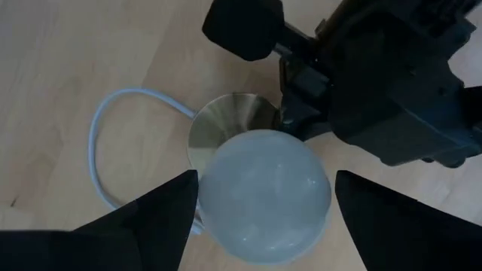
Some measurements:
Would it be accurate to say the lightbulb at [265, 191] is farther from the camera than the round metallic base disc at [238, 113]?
no

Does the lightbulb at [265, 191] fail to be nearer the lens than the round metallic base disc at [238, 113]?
no

